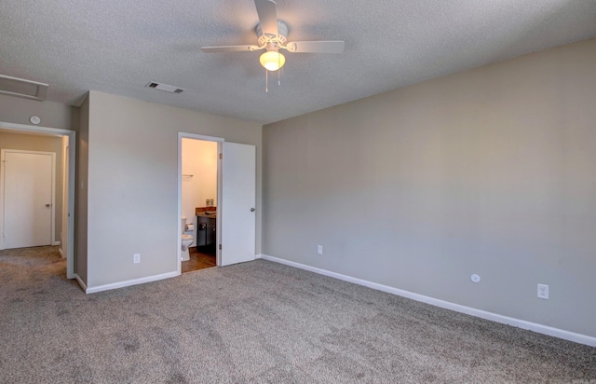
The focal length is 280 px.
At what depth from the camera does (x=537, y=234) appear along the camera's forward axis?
2.44 m

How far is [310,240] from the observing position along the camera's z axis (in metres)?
4.34

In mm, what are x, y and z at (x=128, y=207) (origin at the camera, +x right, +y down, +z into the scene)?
(-2178, 198, 3639)

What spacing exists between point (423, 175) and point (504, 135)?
81 cm

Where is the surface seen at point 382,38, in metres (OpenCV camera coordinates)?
(0.67, -1.21, 2.23)

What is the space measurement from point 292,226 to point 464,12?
344cm

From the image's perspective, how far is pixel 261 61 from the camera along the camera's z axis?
2.10 metres

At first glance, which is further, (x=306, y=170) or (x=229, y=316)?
(x=306, y=170)

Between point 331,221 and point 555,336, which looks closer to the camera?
point 555,336

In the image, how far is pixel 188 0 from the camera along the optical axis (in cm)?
179

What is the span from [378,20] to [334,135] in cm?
204

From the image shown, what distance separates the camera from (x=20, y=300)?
3.06 meters

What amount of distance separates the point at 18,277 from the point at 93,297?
169 centimetres

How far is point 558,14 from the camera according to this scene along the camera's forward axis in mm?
1924

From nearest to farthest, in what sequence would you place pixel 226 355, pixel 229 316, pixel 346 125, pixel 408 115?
pixel 226 355, pixel 229 316, pixel 408 115, pixel 346 125

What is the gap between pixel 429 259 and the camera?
3.06 meters

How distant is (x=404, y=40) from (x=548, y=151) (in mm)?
1545

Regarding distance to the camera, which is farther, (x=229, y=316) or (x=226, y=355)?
(x=229, y=316)

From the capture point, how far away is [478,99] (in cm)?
275

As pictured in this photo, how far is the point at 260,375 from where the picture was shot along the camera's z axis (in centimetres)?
186

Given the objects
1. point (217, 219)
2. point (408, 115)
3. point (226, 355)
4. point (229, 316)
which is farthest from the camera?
point (217, 219)

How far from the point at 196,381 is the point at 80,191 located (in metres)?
3.18

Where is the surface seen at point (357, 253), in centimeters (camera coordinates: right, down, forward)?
(78, 81, 373)
